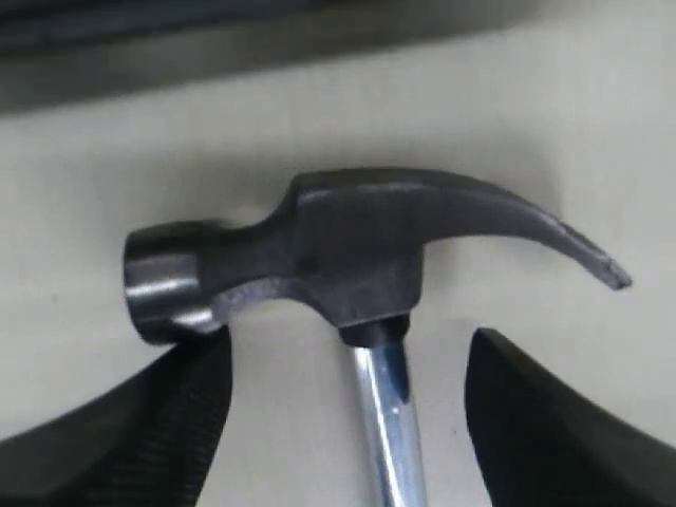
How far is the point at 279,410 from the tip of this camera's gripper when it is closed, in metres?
0.020

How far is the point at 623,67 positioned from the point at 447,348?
7.5 cm

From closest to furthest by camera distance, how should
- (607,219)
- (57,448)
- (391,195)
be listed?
(57,448) → (391,195) → (607,219)

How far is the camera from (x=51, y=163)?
0.104m

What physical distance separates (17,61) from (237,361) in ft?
0.247

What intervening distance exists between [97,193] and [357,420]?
0.082 meters

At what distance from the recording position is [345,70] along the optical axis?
0.343 ft

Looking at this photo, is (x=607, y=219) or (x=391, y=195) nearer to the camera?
(x=391, y=195)

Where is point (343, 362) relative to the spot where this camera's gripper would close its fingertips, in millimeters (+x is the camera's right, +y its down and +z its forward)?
(0, -3, 6)

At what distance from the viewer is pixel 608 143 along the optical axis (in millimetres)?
118

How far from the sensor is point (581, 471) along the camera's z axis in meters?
0.068

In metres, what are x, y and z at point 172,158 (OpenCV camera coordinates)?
(-0.033, -0.015, 0.106)

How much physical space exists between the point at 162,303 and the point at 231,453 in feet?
0.177

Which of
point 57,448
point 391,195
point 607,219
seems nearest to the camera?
point 57,448

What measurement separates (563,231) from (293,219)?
0.059m

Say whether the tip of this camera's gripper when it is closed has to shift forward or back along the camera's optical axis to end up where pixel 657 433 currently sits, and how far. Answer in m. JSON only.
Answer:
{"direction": "forward", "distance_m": 0.030}

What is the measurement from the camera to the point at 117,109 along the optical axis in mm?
102

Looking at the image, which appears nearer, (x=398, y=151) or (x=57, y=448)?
(x=57, y=448)

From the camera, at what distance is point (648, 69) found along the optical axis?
113mm

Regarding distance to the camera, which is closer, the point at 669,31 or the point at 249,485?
the point at 669,31

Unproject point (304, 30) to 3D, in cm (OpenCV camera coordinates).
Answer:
(-0.6, -4.0, 10.2)

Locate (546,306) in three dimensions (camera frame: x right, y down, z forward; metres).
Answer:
(0.052, 0.018, 0.130)

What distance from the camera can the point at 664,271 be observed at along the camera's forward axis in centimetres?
13.2

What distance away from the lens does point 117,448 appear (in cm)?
6.6

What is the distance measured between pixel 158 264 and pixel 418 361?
2.68 inches

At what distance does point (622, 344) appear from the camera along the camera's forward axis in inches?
5.45

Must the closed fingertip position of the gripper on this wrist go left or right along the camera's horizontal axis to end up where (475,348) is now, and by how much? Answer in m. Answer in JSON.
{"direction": "right", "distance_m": 0.028}
